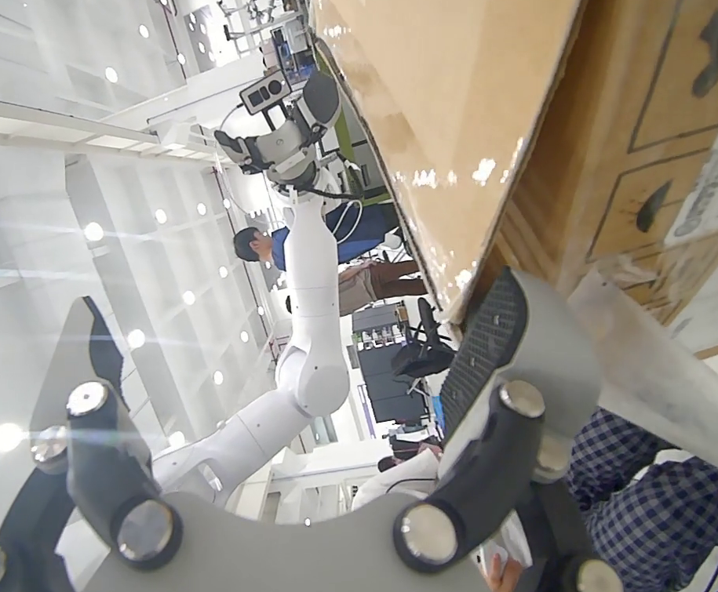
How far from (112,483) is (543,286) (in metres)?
0.096

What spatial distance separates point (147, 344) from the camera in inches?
192.36

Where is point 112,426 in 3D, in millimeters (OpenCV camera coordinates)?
(-49, 26, 69)

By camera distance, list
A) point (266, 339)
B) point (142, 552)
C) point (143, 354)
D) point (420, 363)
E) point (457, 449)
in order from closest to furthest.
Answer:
point (142, 552)
point (457, 449)
point (420, 363)
point (143, 354)
point (266, 339)

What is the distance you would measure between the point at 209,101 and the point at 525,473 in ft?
21.879

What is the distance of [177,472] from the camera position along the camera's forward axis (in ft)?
1.657

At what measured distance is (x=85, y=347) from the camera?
8.4cm

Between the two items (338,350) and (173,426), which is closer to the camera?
(338,350)

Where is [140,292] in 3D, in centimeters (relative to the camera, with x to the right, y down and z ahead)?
(-304.5, -4.3, 482.0)

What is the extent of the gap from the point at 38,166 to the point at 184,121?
8.191 ft

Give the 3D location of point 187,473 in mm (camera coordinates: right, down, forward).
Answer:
(-243, 254, 510)

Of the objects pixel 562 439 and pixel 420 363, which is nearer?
pixel 562 439

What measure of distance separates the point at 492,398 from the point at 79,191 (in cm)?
582.5

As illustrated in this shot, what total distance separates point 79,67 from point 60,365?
6.054 meters

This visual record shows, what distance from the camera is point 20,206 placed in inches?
133.36

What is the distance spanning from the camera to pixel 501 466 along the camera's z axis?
0.068 metres

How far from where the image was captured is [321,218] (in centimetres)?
54.9

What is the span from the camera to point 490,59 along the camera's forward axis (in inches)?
3.31

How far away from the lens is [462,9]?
0.284 feet

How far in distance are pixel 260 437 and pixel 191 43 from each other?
764.8cm

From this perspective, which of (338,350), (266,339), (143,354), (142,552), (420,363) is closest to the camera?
(142,552)

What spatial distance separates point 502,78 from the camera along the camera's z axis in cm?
8.4

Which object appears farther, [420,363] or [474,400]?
[420,363]
